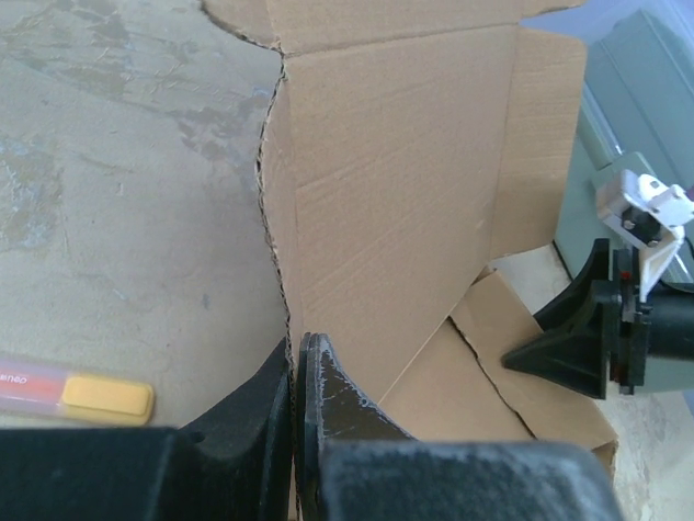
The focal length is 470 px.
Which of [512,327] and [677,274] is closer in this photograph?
[512,327]

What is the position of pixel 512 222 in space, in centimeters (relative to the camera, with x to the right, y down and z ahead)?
(13.0, -3.0, 37.5)

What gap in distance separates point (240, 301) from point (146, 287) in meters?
0.063

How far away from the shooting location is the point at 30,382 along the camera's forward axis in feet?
0.732

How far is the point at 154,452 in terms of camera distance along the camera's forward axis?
0.034 m

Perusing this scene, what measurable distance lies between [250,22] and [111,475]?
11.4cm

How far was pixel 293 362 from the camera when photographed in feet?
0.402

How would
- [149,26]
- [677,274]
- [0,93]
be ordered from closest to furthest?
[0,93] → [149,26] → [677,274]

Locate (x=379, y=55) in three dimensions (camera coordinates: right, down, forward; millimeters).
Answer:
(12, -74, 172)

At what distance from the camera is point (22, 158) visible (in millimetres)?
276

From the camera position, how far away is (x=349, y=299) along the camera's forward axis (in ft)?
0.654

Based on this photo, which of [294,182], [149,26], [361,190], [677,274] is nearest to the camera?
[294,182]

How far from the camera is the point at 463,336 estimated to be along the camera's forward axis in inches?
16.32

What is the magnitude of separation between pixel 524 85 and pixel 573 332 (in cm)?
18.0

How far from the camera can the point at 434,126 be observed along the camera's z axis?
229 mm

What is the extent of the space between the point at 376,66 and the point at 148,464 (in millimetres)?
165

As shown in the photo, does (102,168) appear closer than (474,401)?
Yes

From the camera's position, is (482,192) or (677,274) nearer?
(482,192)

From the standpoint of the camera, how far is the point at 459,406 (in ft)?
1.267

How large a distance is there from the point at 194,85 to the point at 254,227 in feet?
0.427

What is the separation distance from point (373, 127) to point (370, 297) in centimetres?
7.7

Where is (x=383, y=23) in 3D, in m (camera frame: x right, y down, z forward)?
(0.013, -0.084, 0.168)

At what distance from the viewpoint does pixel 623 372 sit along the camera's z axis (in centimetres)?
34.3
